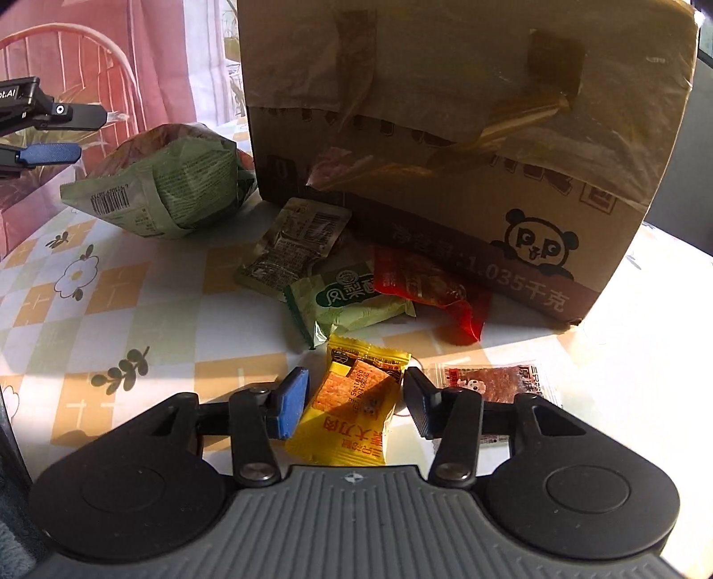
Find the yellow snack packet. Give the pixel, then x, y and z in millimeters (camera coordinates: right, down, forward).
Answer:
[356, 409], at (1, 43, 119)

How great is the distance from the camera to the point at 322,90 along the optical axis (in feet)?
0.607

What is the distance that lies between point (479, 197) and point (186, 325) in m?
0.195

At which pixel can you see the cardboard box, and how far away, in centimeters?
(467,157), 15.0 centimeters

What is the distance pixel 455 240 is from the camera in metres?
0.205

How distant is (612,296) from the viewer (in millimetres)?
208

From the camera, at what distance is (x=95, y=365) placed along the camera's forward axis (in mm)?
167

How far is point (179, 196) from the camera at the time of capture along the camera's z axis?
19.2 centimetres

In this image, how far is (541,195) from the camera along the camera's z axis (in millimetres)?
153

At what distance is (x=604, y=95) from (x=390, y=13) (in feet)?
0.377

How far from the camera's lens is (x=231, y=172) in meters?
0.197

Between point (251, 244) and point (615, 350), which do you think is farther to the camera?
point (251, 244)

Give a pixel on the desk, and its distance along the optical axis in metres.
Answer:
(134, 311), 0.201 metres

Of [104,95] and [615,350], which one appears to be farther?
[104,95]

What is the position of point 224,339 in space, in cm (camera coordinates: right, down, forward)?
(-7.7, 2.7, 18.7)

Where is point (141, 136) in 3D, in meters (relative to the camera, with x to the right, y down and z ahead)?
(-0.152, -0.113, 0.184)

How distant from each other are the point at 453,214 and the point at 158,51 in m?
0.551

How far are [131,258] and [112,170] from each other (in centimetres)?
9.4

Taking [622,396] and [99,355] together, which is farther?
[99,355]

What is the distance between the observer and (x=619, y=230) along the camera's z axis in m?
0.133
